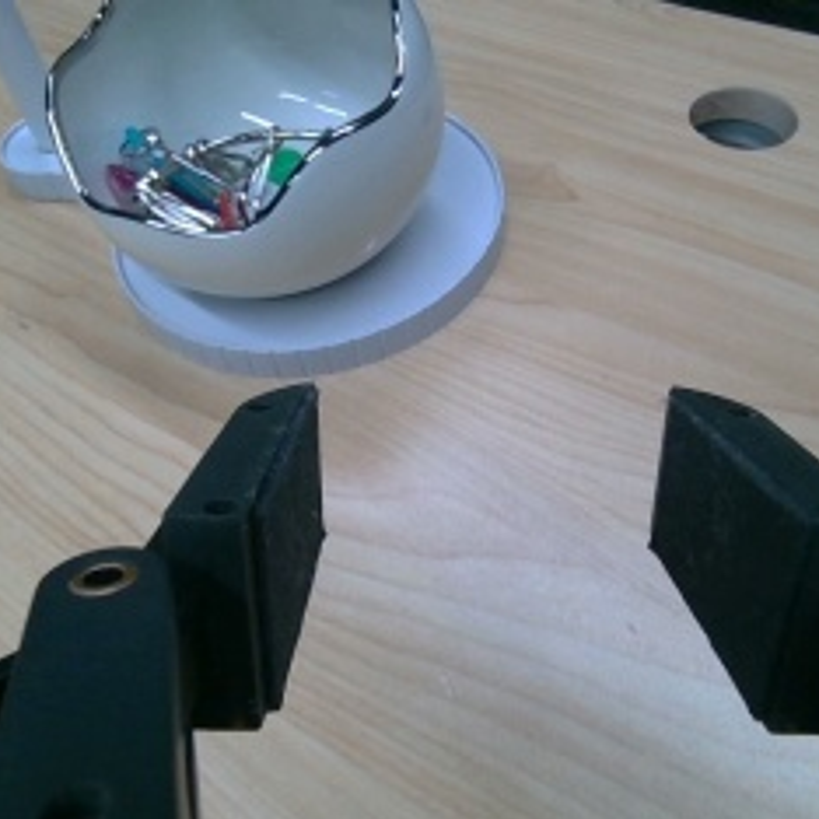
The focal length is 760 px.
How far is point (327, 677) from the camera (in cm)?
22.5
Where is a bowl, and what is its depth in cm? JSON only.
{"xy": [246, 113], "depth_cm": 30.8}
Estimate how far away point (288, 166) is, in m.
0.291
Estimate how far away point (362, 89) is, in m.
0.299
